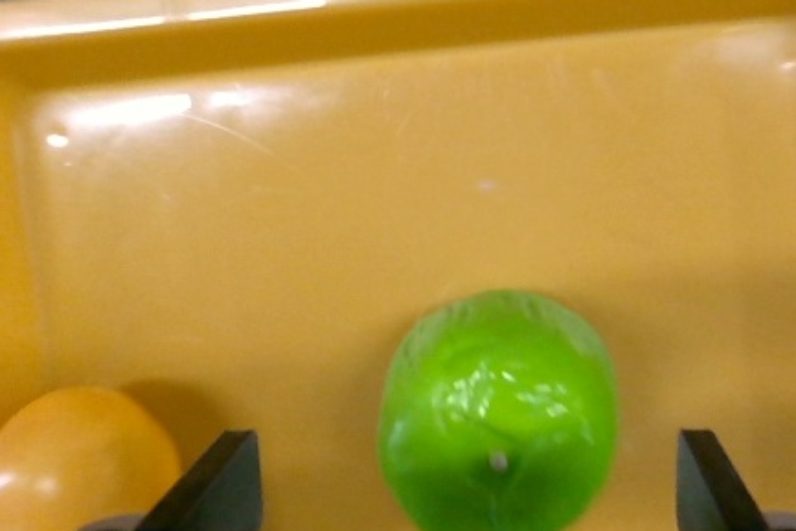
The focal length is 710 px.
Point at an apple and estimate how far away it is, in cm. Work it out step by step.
Pixel: (499, 421)
Opposite edges: (379, 423), (616, 423)
Span in pixels = 616 - 379 = 237 px
Physical span ~ 6.2 cm
Distance from the camera = focal length * physical span / span in pixels = 710 * 6.2 / 237 = 18.6 cm
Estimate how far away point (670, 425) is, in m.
0.250
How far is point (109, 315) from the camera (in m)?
0.243
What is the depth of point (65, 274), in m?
0.242
